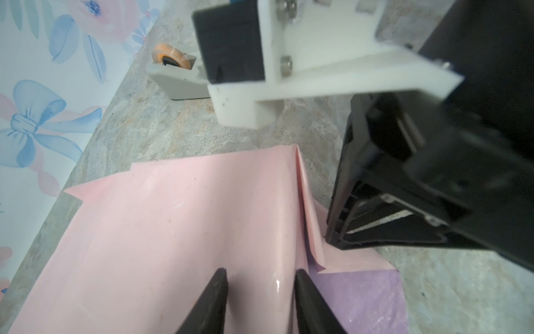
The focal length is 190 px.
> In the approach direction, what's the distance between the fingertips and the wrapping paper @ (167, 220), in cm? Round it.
4 cm
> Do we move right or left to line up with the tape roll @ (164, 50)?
Left
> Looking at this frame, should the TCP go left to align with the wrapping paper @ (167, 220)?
Yes
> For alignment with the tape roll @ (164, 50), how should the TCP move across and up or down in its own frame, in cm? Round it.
Left by 13 cm / up by 11 cm
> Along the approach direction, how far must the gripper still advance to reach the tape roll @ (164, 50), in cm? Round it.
23 cm
